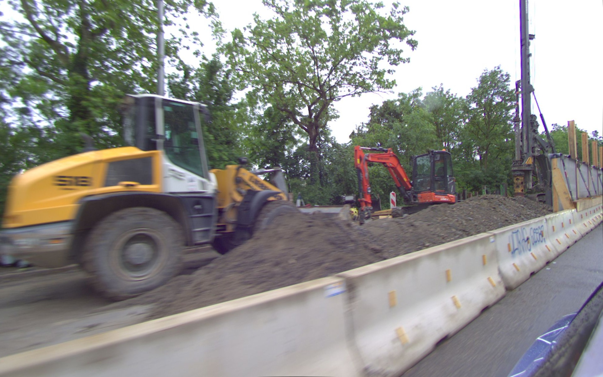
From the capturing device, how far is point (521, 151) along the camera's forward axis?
2904cm

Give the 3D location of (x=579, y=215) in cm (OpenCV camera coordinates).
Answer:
(874, 91, 967)

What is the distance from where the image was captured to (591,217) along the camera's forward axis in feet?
37.1

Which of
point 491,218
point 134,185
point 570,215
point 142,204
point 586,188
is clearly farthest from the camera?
point 586,188

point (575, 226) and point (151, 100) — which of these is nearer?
point (151, 100)

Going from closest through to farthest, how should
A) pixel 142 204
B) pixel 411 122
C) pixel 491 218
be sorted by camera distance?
pixel 142 204 < pixel 491 218 < pixel 411 122

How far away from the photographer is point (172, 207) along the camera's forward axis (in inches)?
206

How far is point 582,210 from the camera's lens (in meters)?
10.2

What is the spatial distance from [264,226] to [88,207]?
2.58 meters

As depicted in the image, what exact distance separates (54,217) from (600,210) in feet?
60.7

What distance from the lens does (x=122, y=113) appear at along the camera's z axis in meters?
5.74

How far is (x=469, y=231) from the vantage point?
5.72 m

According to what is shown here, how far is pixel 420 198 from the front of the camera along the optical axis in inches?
468

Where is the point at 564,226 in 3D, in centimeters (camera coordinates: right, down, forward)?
(690, 104, 805)

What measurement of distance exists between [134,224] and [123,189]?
696 mm

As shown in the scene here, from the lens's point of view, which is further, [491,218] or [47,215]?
[491,218]

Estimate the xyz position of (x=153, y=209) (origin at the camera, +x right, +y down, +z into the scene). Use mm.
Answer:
(-2138, 350, 4619)

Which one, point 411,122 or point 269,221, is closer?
point 269,221

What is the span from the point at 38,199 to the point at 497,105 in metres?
40.4

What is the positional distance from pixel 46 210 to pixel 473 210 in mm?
8061

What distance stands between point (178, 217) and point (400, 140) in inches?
740

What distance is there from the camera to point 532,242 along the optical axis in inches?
232

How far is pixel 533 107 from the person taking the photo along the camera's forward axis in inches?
1156
